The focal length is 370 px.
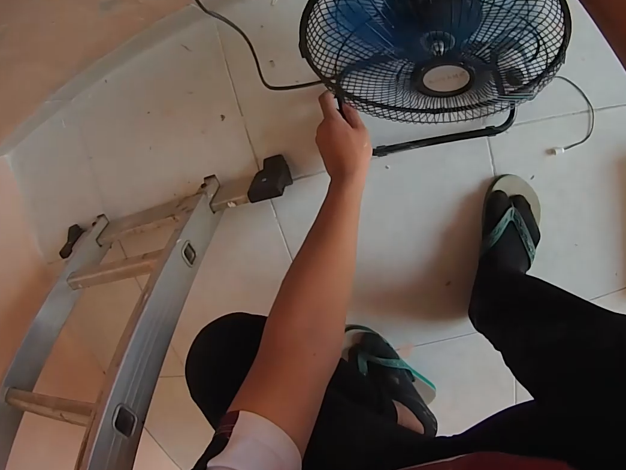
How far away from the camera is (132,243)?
2.481 feet

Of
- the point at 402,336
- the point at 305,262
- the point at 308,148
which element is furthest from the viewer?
the point at 402,336

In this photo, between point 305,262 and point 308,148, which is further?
point 308,148

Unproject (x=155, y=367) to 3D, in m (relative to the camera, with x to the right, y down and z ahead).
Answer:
(-0.192, 0.156, 0.392)

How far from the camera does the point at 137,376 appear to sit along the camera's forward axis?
36.0 centimetres

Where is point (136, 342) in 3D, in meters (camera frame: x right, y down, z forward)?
(-0.204, 0.120, 0.375)

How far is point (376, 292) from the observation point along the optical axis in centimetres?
69.8

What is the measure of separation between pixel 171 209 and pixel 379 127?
0.41m

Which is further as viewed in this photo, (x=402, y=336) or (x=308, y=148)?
(x=402, y=336)

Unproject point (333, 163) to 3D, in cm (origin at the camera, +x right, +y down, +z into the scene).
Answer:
(3.0, -10.5, 53.5)

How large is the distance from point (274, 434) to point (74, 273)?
0.54 metres

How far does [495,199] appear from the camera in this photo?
55.8cm

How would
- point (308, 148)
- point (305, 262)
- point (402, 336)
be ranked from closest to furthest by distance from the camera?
point (305, 262) < point (308, 148) < point (402, 336)

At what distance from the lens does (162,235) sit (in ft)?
2.29

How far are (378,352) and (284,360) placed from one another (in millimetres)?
421

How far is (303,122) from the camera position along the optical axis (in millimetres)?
621

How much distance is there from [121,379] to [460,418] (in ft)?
2.67

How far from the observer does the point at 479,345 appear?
0.71 meters

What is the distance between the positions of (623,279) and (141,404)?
889mm

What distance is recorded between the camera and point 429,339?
714 mm

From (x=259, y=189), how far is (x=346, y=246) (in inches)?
7.95

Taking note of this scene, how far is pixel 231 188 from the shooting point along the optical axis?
624mm

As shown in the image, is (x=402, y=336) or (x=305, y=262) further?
(x=402, y=336)
